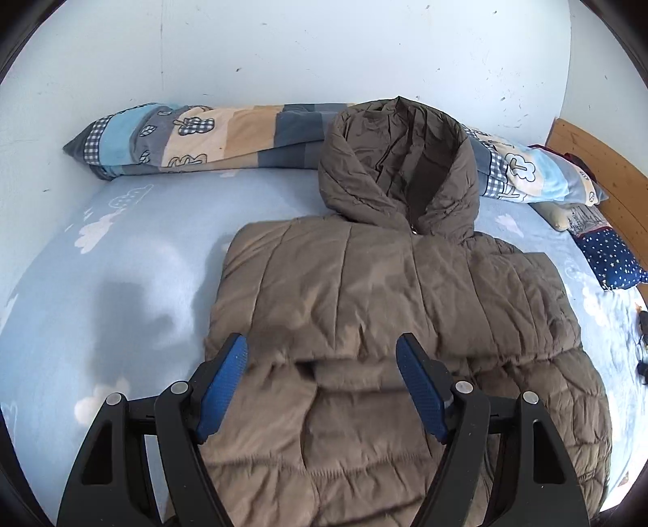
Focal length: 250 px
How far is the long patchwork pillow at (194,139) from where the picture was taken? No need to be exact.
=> about 19 inches
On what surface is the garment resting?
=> It is resting on a bed covered with a light blue patterned sheet.
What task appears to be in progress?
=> Apparently folding or arranging a garment.
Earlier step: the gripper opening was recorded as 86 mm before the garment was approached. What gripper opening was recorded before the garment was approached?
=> The recorded gripper opening was 86 mm.
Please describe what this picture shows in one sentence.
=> A brown quilted garment with a hood lies spread out in front of two black gripper fingers with blue pads, with a long patterned bolster and a small star-patterned cushion behind it.
